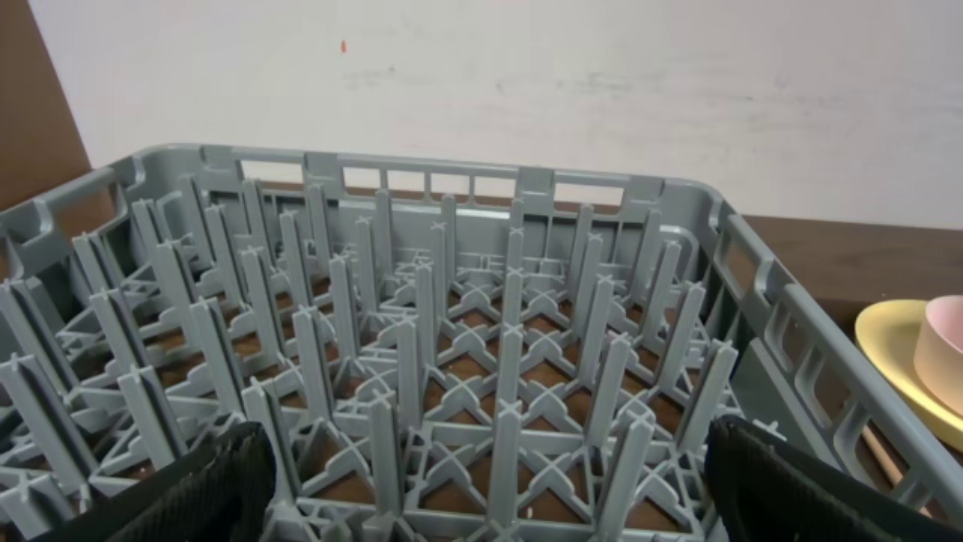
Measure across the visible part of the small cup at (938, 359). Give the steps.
Actual size ≈ 7.2 cm
Opposite edges: (938, 298), (938, 398)
Apparent size = 398 − 298 = 100 px
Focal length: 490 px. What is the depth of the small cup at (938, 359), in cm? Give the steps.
Depth = focal length × actual size ÷ apparent size = 490 × 7.2 ÷ 100 = 35.3 cm
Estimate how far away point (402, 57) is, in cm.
54.4
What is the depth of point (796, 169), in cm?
57.8
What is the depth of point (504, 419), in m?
0.197
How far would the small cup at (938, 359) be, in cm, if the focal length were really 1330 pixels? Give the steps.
Depth = focal length × actual size ÷ apparent size = 1330 × 7.2 ÷ 100 = 95.8 cm
